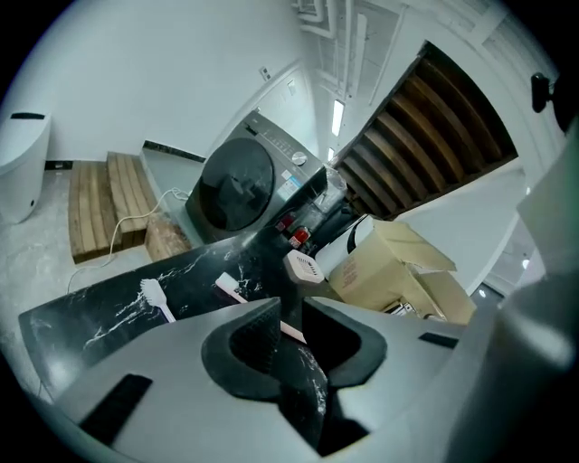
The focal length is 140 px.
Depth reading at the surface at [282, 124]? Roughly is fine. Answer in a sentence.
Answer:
The image puts the surface at [282, 124] at a depth of 2.2 m.
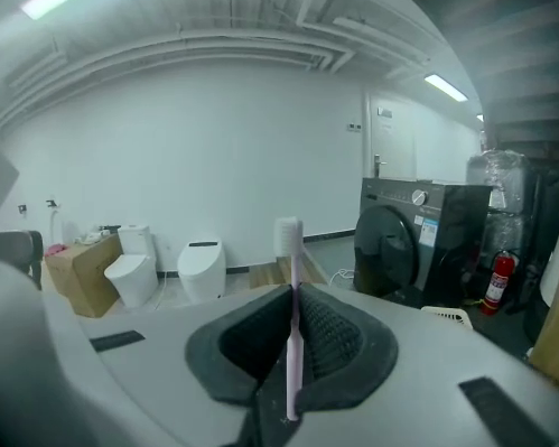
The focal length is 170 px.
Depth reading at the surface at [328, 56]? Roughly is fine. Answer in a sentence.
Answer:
The image puts the surface at [328, 56] at a depth of 1.3 m.
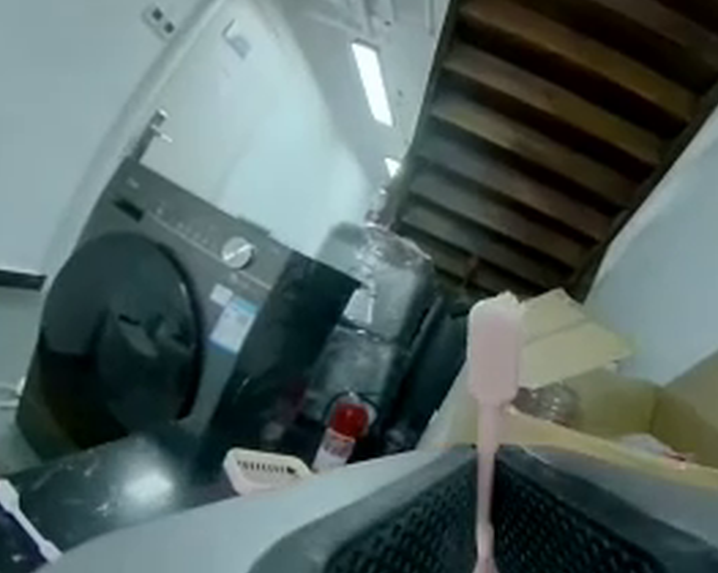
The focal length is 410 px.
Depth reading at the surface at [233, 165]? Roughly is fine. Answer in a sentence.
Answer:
The image puts the surface at [233, 165] at a depth of 3.1 m.
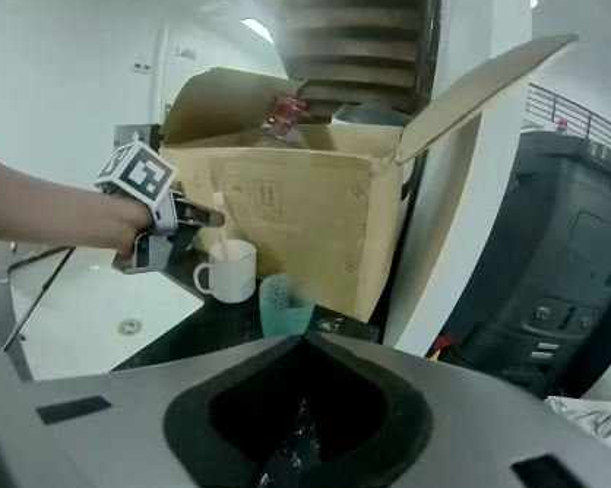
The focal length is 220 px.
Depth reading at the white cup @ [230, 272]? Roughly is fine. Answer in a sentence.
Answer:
The image puts the white cup @ [230, 272] at a depth of 0.3 m.
